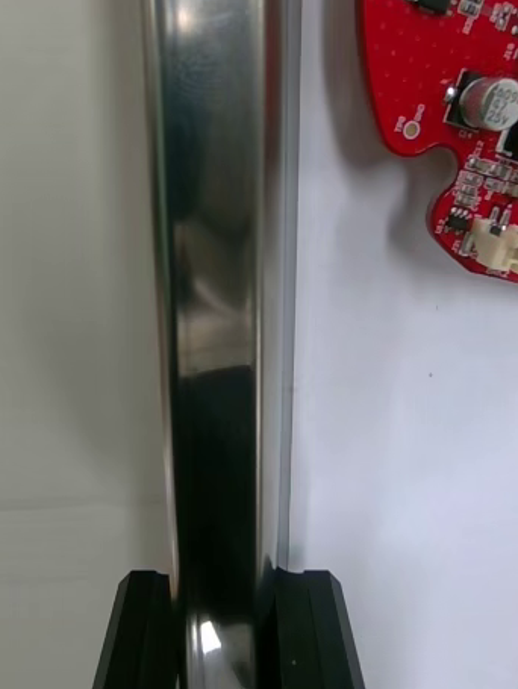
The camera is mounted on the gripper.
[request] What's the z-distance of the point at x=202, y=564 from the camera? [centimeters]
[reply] 8.1 cm
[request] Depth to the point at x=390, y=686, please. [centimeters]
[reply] 15.9 cm
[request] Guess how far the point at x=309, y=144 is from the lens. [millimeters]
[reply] 102 mm
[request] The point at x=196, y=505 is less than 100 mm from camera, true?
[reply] yes
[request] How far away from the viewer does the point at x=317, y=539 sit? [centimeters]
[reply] 13.7 cm
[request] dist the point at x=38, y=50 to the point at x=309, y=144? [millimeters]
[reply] 47 mm
